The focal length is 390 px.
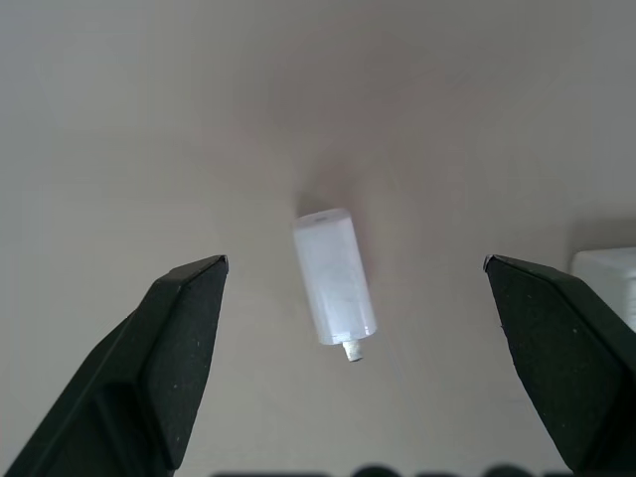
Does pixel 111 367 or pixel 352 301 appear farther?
pixel 352 301

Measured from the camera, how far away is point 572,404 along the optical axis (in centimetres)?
6.8

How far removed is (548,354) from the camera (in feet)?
0.247

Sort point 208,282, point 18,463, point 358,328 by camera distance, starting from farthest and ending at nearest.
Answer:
point 358,328 > point 208,282 > point 18,463

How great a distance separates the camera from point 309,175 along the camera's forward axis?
0.165 metres

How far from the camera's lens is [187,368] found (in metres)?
0.072

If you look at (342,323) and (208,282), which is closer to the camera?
(208,282)

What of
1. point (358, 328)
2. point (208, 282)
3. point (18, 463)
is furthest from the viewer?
point (358, 328)

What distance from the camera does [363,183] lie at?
0.167 m

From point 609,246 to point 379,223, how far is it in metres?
0.107

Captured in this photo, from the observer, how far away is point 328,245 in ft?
0.479

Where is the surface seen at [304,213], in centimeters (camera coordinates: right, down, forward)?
(-0.6, -1.1, 16.7)

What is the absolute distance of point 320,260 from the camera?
5.79 inches

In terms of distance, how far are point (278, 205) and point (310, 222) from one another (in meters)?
0.026

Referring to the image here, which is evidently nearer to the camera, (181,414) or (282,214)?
(181,414)

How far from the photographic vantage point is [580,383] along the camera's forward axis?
0.218 feet

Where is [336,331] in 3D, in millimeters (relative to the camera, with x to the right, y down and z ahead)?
(7, 35, 149)

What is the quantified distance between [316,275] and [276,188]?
42 millimetres

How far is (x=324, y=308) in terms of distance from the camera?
0.150 meters

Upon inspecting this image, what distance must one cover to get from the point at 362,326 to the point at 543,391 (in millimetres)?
77

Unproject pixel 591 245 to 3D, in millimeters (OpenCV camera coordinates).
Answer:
(124, 3, 177)

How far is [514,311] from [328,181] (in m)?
0.097

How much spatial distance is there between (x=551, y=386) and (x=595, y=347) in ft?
0.054
